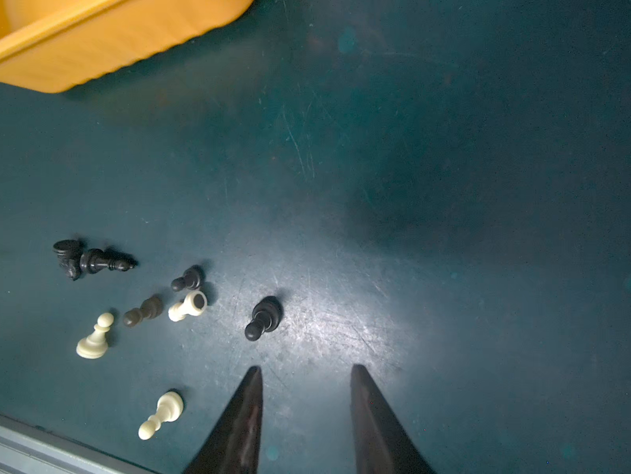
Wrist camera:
### lateral/vertical alignment correction for the shallow yellow-orange plastic storage box at column 39, row 45
Measure in inches. Round it. Format: JSON Count right and up as positive.
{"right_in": -6, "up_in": 4}

### Sideways, where's the dark pawn at column 268, row 310 compared to the fingertips in inches? Round it. Format: JSON Count right as positive.
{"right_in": -1}

### my fingertips and the toppled glossy black pawn at column 192, row 280, less than 10in apart? Format: JSON
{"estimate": true}

